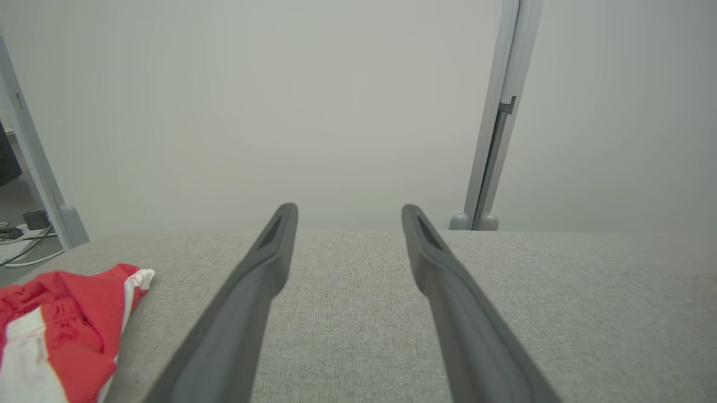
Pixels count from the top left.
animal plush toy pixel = Not in this picture
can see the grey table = Yes
